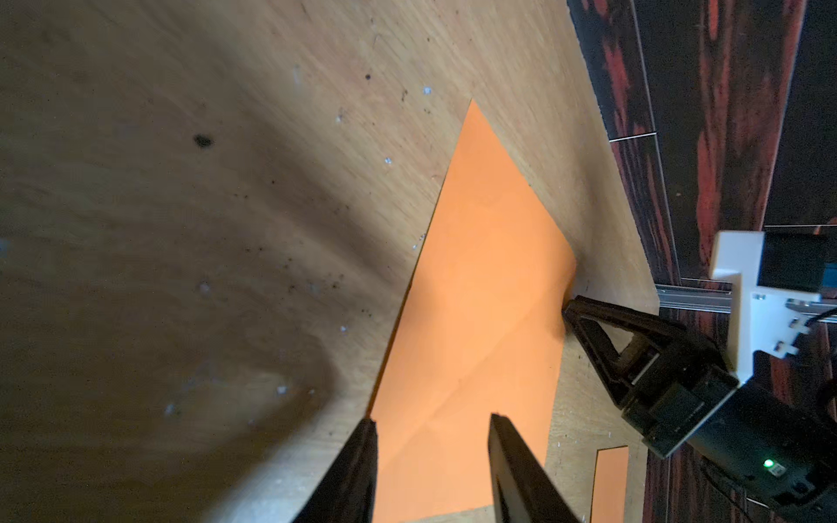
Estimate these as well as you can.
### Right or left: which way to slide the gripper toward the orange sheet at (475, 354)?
right

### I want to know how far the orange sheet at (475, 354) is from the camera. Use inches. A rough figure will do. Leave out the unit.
7

